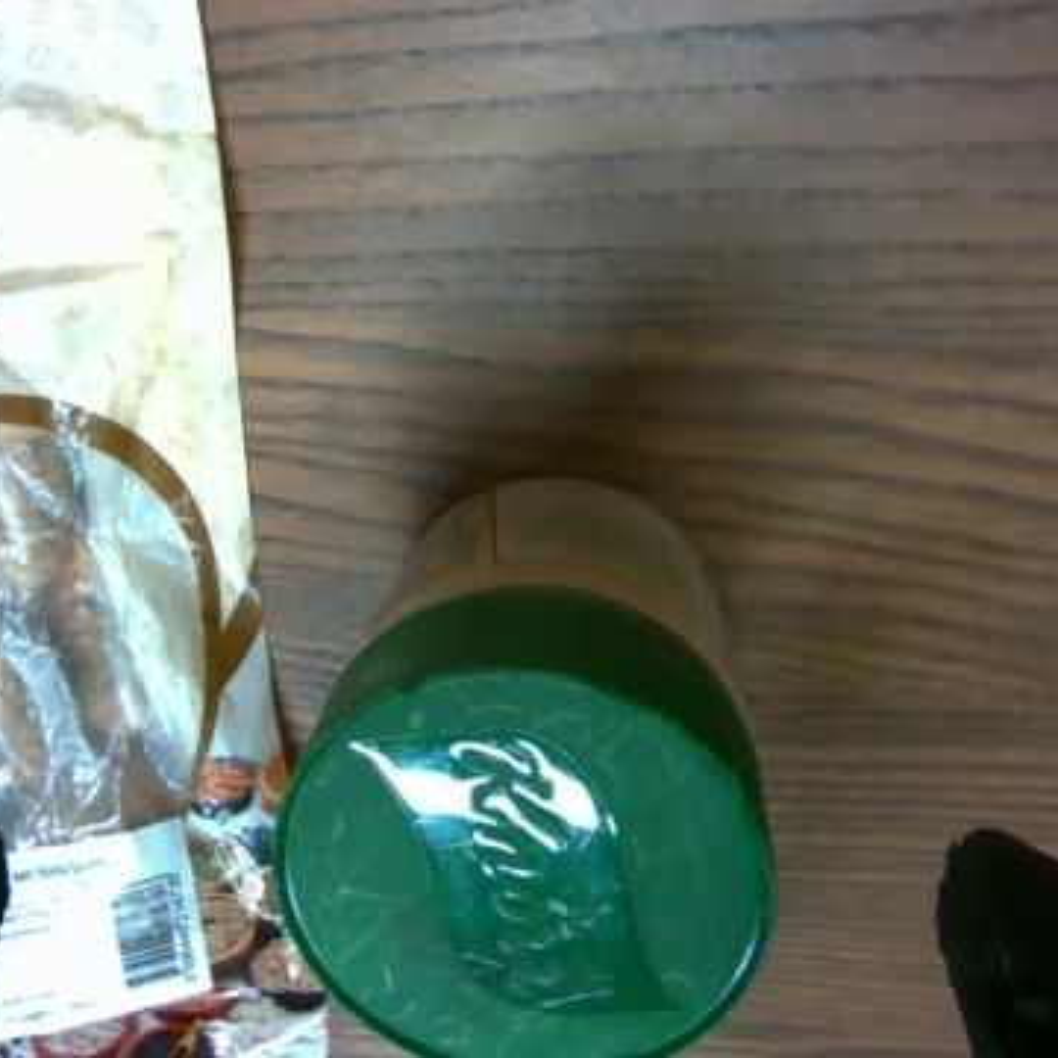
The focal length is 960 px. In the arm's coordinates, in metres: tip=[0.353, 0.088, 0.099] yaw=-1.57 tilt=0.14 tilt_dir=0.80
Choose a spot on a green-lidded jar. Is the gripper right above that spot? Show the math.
Green-lidded jar: pixel (527, 865)
Where the gripper would land: (505, 760)
Gap right in the picture: about 0.003 m
Gap up in the picture: about -0.014 m
Picture right, in the arm's axes = (cos(yaw), sin(yaw)) = (cos(-1.57), sin(-1.57)) = (0.001, -1.000)
Picture up, in the arm's axes = (-sin(yaw), cos(yaw)) = (1.000, 0.001)
Move = gap right * picture right + gap up * picture up = 0.003 * (0.001, -1.000) + (-0.014) * (1.000, 0.001) = (-0.014, -0.003) m
New position = tip + move = (0.353, 0.088) + (-0.014, -0.003) = (0.339, 0.085) m
Length of the move = sqrt((-0.014)^2 + (-0.003)^2) = 0.014 m
Lined up (within 0.02 m)? 0.014 < 0.02, so yes
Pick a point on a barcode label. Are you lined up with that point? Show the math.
Barcode label: pixel (148, 909)
Where the gripper would land: (505, 760)
Gap right in the picture: about -0.081 m
Gap up in the picture: about -0.082 m
Picture right, in the arm's axes = (cos(yaw), sin(yaw)) = (cos(-1.57), sin(-1.57)) = (0.001, -1.000)
Picture up, in the arm's axes = (-sin(yaw), cos(yaw)) = (1.000, 0.001)
Move = gap right * picture right + gap up * picture up = -0.081 * (0.001, -1.000) + (-0.082) * (1.000, 0.001) = (-0.082, 0.081) m
New position = tip + move = (0.353, 0.088) + (-0.082, 0.081) = (0.271, 0.169) m
Length of the move = sqrt((-0.082)^2 + 0.081^2) = 0.115 m
Lined up (within 0.02 m)? 0.115 >= 0.02, so no
